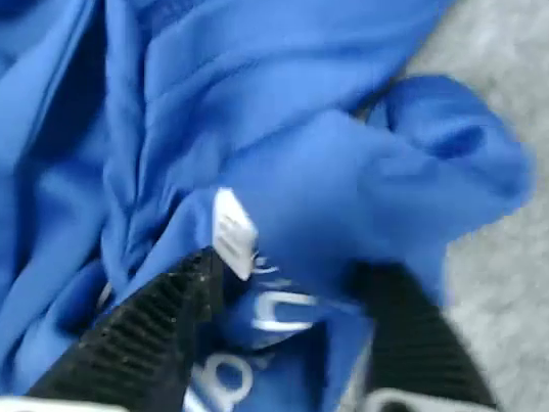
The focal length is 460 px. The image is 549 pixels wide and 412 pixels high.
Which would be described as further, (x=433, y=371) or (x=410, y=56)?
(x=410, y=56)

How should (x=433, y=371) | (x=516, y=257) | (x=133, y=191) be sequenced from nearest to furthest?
(x=433, y=371) < (x=133, y=191) < (x=516, y=257)

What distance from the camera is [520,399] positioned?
0.196m

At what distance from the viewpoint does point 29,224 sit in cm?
14.6

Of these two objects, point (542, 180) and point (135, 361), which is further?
point (542, 180)

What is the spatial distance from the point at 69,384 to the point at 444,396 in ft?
0.216

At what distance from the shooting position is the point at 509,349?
0.181m

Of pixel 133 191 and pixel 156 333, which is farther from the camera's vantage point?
pixel 133 191

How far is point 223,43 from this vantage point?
4.80 inches

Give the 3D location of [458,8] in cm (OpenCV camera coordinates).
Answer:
(4.7, -5.1, 12.2)

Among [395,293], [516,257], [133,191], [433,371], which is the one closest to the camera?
[433,371]

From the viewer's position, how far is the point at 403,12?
116mm

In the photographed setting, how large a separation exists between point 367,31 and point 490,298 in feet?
0.349

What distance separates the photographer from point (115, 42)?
0.119m

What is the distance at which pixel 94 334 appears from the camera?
94mm

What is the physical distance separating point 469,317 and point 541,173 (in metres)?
0.059

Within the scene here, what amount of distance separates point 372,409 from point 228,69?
0.089m

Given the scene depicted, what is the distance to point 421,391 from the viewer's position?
8.3cm

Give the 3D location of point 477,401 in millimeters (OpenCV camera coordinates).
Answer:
(34, 33, 81)

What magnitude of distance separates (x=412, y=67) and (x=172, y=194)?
76 mm

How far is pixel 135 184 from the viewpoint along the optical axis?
0.136 m

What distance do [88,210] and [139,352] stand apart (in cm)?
6.7

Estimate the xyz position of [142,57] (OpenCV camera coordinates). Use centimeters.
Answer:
(-3.6, -4.0, 12.3)
